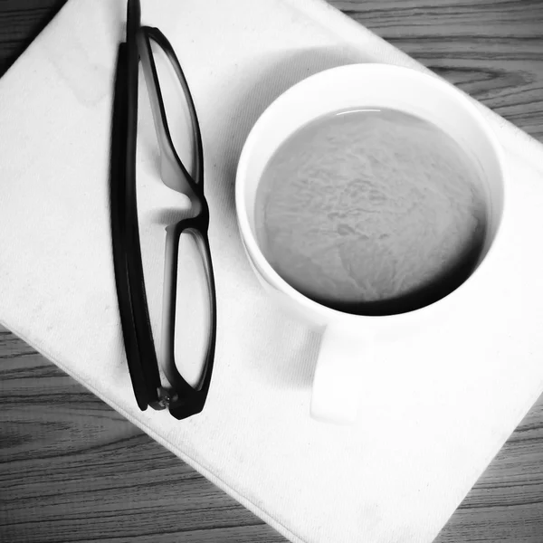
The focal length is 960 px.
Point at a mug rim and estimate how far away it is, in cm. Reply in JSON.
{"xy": [242, 182], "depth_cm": 30.9}
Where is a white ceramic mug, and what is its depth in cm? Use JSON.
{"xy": [314, 105], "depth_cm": 32.5}
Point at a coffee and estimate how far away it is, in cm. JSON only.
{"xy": [371, 212], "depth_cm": 32.3}
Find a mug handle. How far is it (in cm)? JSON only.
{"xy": [339, 374], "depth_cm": 30.2}
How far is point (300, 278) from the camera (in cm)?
32.2
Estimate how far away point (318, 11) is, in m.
0.374
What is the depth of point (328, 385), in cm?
30.2
